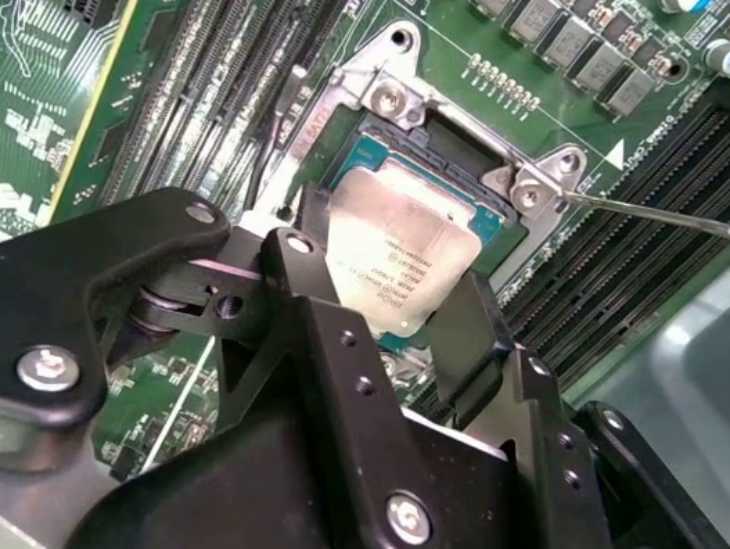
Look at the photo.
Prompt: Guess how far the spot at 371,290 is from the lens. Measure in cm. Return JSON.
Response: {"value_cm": 15.8}

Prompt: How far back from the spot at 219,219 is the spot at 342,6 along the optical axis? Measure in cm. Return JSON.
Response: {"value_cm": 2.3}

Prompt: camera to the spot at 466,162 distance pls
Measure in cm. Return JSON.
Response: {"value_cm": 15.1}

